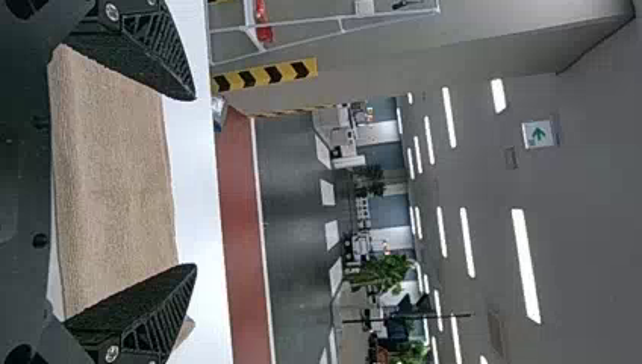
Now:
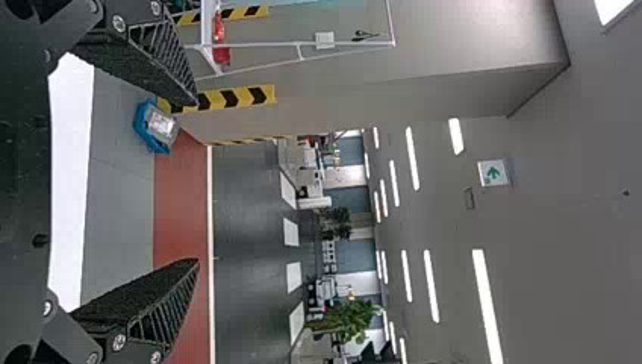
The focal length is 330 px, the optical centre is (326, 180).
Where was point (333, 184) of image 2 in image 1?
[366, 142]
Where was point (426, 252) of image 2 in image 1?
[462, 210]
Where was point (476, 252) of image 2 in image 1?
[515, 212]
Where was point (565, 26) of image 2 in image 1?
out of view
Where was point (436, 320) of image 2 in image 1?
[472, 275]
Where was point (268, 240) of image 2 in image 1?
[308, 201]
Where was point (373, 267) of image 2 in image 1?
[406, 223]
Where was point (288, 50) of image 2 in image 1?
[329, 24]
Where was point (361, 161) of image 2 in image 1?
[393, 116]
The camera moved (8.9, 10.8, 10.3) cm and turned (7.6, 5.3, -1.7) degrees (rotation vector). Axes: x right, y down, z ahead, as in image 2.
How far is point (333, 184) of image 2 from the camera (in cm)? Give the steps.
In image 1: (366, 142)
Lens distortion: small
With the camera's turn undone = (366, 142) rotated by (-7.6, -5.3, 1.7) degrees = (336, 187)
Parallax in x = 336 - 333 = 3 px, too small to triangulate
Depth by eye ≈ 1343.1 cm
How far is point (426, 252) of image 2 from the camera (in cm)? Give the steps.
In image 1: (462, 210)
Lens distortion: small
With the camera's turn undone = (462, 210) rotated by (-7.6, -5.3, 1.7) degrees = (428, 257)
Parallax in y = 257 - 252 = 5 px, too small to triangulate
Depth by eye ≈ 614.3 cm
